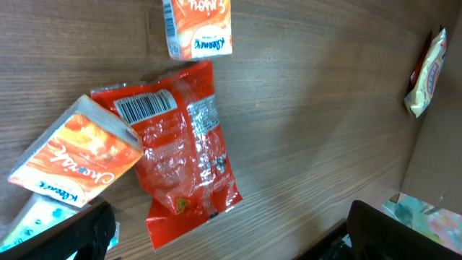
The red pouch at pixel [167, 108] right of the gripper? Format: JSON
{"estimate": false}
Robot self-check: advance 50mm in gripper direction; still short of the orange carton at pixel [87, 149]? Format: JSON
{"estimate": true}
Identify whether the orange carton at pixel [87, 149] is left or right of the gripper in the image. Format: JSON
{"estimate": "left"}
How deep is the red pouch relative to the fingertips, in the gripper's pointing direction in mm? No need to be exact. Format: JSON
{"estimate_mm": 107}
